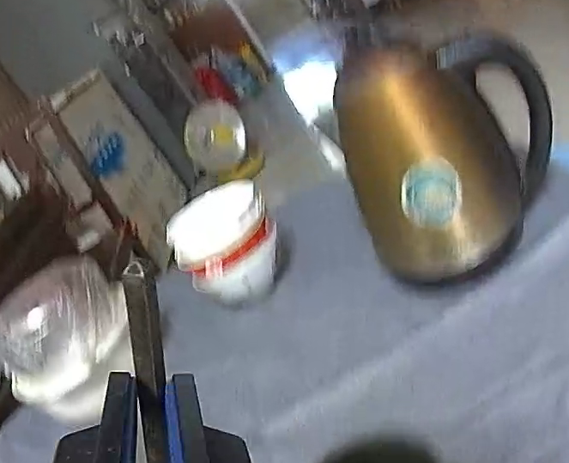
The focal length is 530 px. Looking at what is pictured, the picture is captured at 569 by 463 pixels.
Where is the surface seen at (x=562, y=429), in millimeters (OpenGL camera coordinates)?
(197, -126, -304)

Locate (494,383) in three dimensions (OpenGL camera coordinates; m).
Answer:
(0.165, -0.110, -0.368)

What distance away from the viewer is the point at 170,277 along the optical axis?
0.783 metres

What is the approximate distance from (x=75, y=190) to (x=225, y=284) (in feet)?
4.145

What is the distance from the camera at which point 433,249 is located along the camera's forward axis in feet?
1.505

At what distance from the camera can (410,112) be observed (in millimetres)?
418

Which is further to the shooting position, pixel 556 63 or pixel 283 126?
pixel 283 126

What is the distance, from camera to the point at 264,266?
0.597m

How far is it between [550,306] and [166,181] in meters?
2.462

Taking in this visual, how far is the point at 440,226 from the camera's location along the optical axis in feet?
1.458

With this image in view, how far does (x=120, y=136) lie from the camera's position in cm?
240.9

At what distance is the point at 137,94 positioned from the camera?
110.11 inches

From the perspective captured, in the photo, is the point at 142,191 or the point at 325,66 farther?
the point at 325,66

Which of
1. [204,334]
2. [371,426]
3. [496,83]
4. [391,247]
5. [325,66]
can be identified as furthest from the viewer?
[325,66]

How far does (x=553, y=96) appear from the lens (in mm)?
1867

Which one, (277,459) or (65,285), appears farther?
(65,285)

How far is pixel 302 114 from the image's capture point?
10.661 ft

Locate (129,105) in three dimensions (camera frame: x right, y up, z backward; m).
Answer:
(-0.823, 0.695, -2.729)

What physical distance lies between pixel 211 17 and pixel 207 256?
4.207 meters

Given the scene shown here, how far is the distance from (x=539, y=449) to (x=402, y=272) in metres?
0.229

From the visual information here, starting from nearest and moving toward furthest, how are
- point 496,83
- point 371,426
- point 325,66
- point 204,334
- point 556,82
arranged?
point 371,426 → point 204,334 → point 556,82 → point 496,83 → point 325,66

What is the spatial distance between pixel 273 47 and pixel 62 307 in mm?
4634

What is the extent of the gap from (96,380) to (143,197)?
1894 mm
